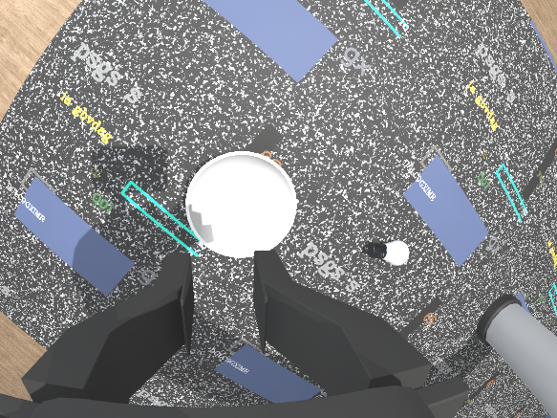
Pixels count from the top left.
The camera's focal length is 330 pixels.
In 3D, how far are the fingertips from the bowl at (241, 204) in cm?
roughly 21.0 cm
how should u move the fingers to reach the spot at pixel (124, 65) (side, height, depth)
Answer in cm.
left: 9.3 cm, up: 10.1 cm, forward: 21.7 cm
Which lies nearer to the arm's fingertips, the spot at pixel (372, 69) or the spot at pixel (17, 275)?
the spot at pixel (372, 69)
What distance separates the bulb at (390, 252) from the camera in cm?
roughly 32.3 cm
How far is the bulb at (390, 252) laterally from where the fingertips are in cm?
right: 18.1 cm
